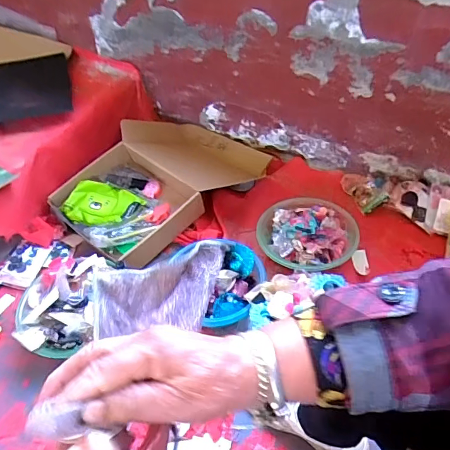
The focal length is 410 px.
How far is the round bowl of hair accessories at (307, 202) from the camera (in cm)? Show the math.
Opposite edges: (255, 235), (360, 236)
Real size ≈ 25.8 cm
Size in the image = √((360 − 255)² + (236 − 235)²) = 105 px
Distance = focal length × real size / size in the image = 410 × 25.8 / 105 = 100.7 cm
